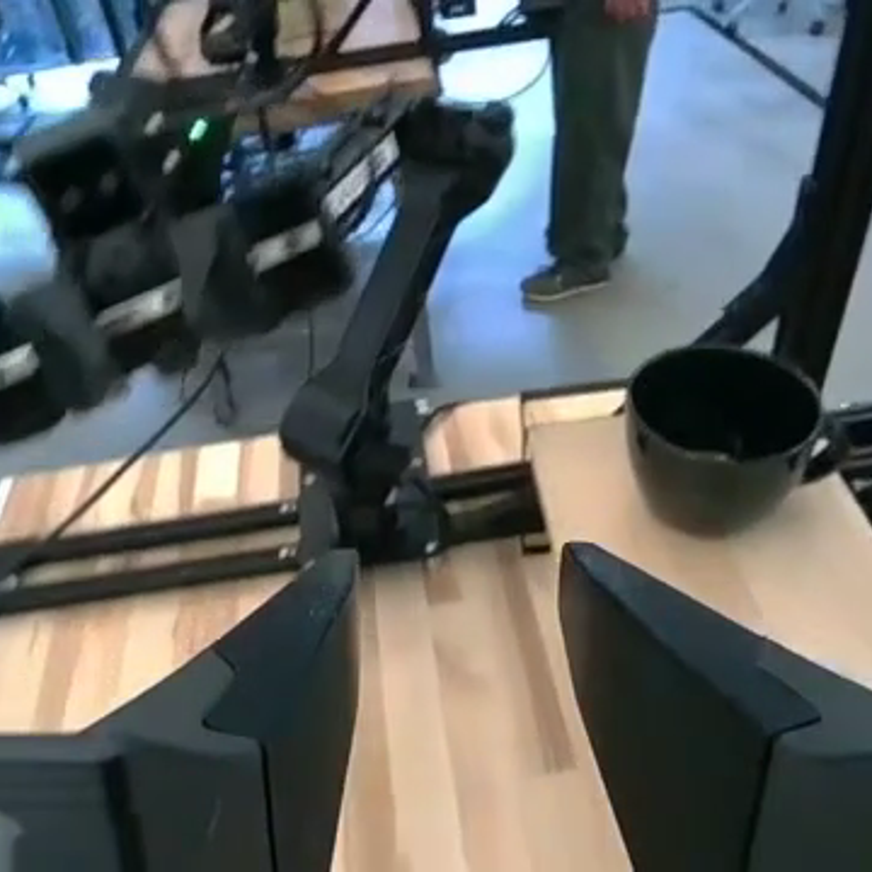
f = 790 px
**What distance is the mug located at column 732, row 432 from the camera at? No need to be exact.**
I'd say 51 centimeters.

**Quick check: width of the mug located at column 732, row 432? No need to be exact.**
Around 11 centimeters across.

